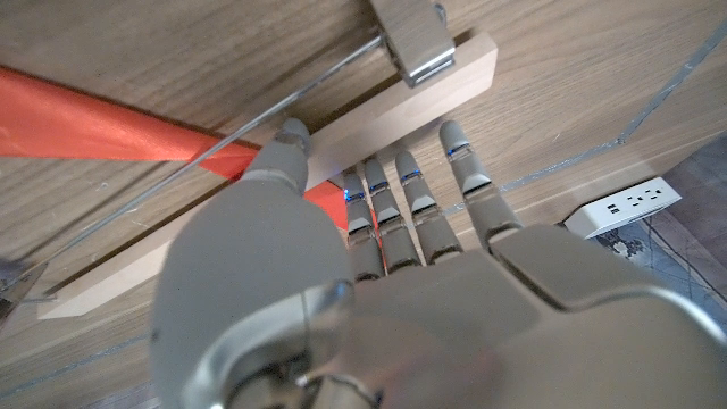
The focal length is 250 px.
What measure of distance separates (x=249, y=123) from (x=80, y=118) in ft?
0.208

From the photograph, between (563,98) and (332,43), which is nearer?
(332,43)

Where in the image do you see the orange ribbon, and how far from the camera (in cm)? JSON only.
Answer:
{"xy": [102, 125], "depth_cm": 10.7}

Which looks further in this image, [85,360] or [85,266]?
[85,360]

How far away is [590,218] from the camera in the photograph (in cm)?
45.5

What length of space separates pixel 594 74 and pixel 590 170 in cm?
20.7

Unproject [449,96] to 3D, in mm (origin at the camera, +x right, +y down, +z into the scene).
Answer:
(51, -59, 140)

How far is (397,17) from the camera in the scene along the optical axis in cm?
9.3

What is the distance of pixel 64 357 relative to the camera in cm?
32.9

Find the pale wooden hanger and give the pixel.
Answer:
(340, 143)

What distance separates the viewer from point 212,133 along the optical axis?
5.46 inches

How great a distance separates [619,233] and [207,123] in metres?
0.698

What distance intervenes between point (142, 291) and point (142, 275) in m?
0.076

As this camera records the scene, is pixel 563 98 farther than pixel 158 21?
Yes

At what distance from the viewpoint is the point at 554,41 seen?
15.6 centimetres

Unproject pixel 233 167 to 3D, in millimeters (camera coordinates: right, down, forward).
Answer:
(-76, -25, 155)

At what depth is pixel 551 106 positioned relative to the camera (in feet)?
0.675

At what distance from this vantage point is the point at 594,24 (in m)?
0.154

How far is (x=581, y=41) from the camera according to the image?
0.162 metres
